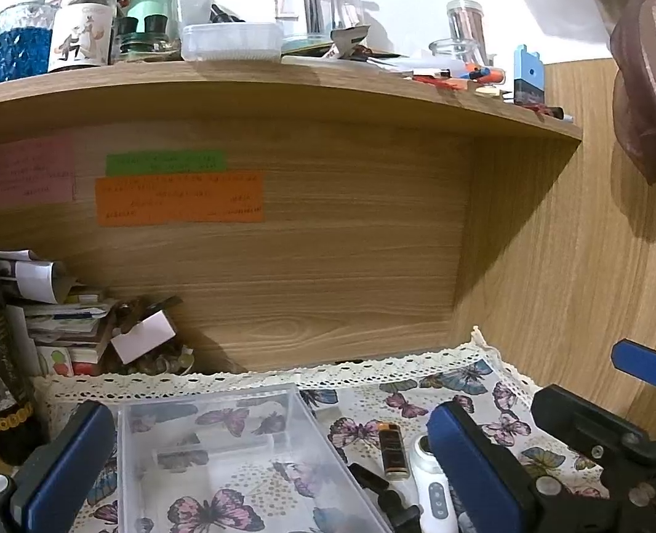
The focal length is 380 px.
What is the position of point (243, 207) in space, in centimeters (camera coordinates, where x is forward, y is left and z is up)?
(45.9, 10.3, 7.5)

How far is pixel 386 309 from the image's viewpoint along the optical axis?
1.859 ft

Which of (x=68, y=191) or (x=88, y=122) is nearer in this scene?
(x=88, y=122)

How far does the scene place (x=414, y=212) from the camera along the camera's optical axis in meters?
0.541

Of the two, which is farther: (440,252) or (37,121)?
(440,252)

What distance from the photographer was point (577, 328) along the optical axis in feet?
1.202

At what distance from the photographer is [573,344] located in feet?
1.214

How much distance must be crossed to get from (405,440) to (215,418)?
0.205 metres

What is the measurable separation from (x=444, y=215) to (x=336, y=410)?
1.067 feet

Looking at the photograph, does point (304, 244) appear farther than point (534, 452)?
Yes

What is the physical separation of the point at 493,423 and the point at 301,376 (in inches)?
9.82

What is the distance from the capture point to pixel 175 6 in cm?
28.1

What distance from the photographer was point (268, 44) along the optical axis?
0.206 metres

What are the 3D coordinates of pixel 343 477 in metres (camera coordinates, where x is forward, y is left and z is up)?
(0.243, -0.016, -0.151)

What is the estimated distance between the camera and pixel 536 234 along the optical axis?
43.0 centimetres

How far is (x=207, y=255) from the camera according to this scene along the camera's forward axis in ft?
1.507

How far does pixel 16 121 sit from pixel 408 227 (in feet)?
1.661

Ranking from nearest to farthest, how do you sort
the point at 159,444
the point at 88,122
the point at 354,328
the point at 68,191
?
the point at 159,444
the point at 88,122
the point at 68,191
the point at 354,328

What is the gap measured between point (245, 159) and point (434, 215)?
0.941ft

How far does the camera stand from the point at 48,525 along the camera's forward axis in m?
0.048

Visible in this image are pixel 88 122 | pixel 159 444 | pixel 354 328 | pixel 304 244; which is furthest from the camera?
pixel 354 328

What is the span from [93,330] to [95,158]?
20.7cm

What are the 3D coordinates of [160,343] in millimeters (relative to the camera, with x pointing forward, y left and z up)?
(389, 186, -86)
